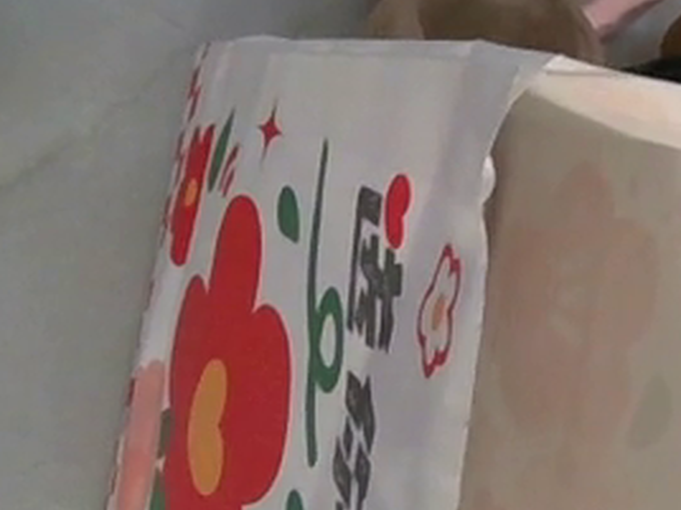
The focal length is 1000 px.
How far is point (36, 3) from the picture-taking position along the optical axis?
441mm

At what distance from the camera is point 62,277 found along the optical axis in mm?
415

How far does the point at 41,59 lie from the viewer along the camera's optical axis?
435 mm

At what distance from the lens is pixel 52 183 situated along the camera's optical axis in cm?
42.3

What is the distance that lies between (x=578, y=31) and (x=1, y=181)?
0.26 m

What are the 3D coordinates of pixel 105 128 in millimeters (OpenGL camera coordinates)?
(-100, 55, -438)

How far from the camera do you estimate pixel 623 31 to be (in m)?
0.56

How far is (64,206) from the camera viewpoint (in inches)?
16.65

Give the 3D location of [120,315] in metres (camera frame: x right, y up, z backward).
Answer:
(-0.089, -0.025, -0.420)

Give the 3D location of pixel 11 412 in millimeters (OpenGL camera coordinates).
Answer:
(-125, -60, -395)

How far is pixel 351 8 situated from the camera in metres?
0.50

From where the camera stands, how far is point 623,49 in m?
0.56

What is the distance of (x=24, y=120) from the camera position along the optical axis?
0.43 m
